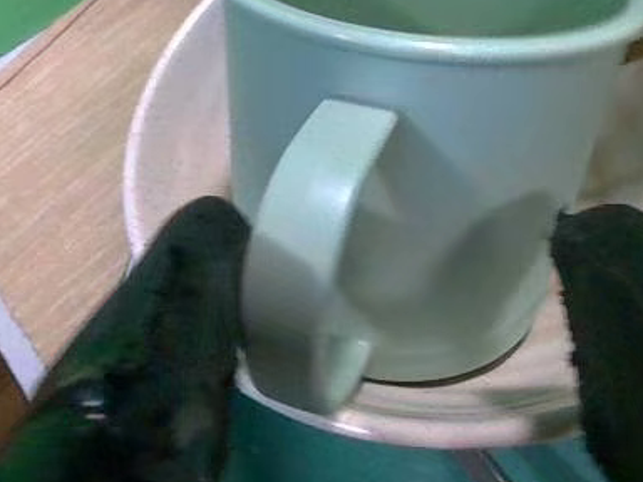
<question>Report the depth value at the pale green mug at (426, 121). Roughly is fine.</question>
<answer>approximately 0.10 meters</answer>
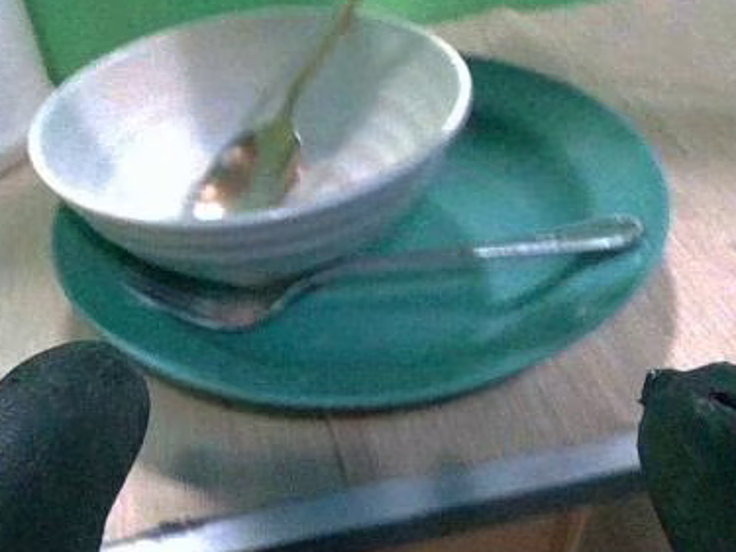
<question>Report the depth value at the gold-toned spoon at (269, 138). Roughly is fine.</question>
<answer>approximately 0.32 meters</answer>
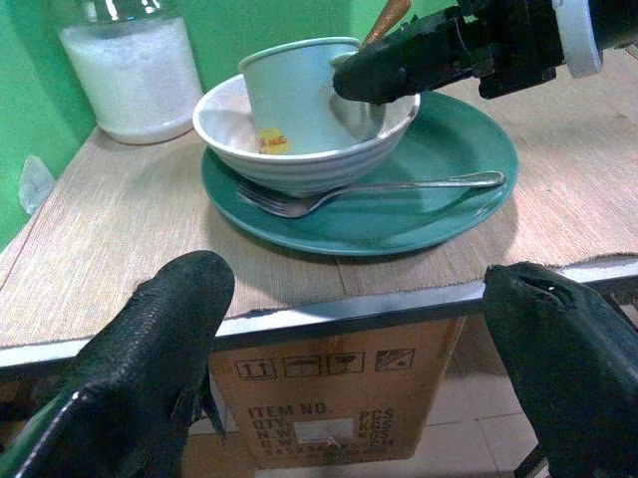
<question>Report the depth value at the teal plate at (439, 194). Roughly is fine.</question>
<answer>approximately 0.27 meters</answer>
